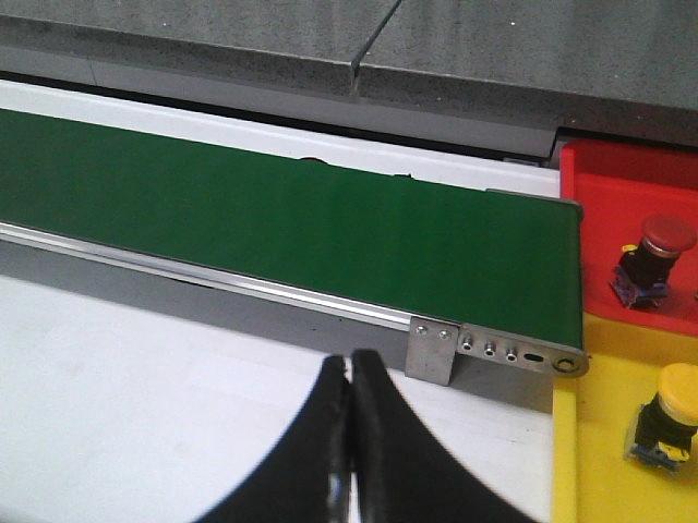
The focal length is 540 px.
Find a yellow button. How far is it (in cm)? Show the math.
Location: (677, 376)
Opposite edges: (678, 364), (678, 422)
Span in the image = 422 - 364 = 58 px
Physical span ≈ 3.3 cm
Distance from the camera = focal length × physical span / span in the image = 540 × 3.3 / 58 = 30.7 cm
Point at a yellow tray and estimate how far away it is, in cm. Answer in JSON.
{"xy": [600, 487], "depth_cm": 34.2}
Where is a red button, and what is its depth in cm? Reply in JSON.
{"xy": [670, 233], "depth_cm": 40.2}
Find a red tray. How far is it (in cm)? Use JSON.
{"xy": [624, 184], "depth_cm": 57.1}
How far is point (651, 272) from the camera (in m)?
0.418
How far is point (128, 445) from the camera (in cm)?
36.9
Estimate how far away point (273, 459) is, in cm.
7.5
